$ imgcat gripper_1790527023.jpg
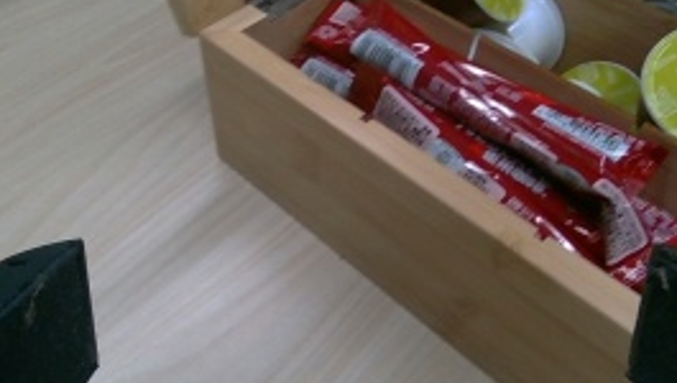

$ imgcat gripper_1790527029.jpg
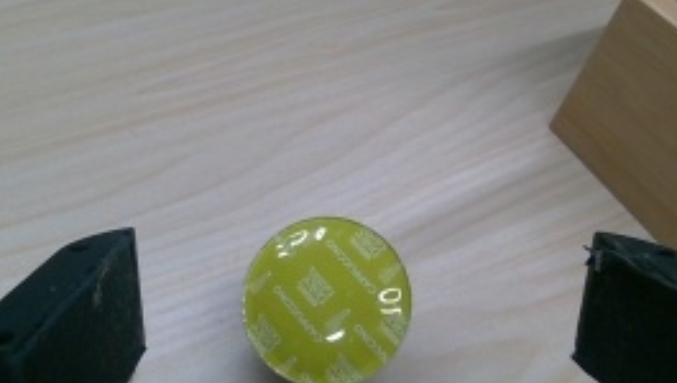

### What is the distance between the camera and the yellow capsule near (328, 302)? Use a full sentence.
Seen from the camera, the yellow capsule near (328, 302) lies at a depth of 16.7 centimetres.

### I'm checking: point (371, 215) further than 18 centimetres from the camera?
Yep

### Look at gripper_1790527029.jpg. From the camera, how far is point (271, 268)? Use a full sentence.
Point (271, 268) is at a depth of 17.2 centimetres.

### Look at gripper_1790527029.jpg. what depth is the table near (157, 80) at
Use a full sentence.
The depth of the table near (157, 80) is 27.6 centimetres.

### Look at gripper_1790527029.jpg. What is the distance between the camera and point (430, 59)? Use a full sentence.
From the lens, point (430, 59) is about 30.6 centimetres away.

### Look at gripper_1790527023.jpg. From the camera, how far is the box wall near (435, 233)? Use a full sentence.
From the lens, the box wall near (435, 233) is about 19.1 centimetres away.

